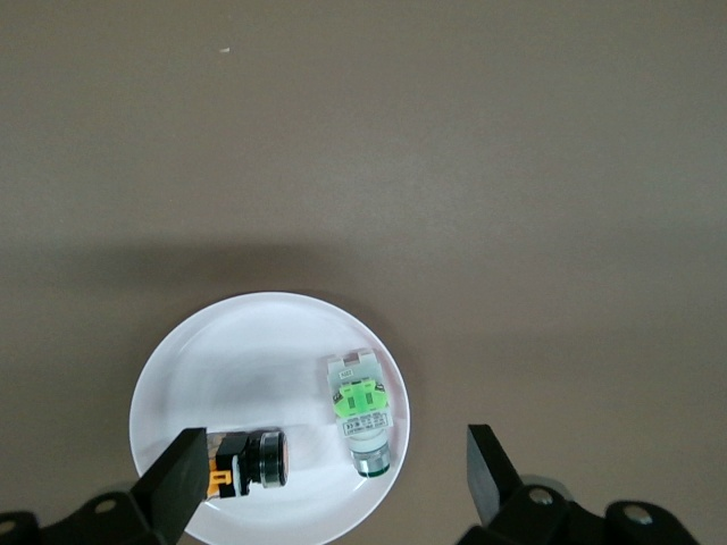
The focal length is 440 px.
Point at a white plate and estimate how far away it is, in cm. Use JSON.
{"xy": [241, 366], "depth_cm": 30.1}
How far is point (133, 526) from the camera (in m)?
0.095
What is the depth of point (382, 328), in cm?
31.1
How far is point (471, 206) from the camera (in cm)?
30.8
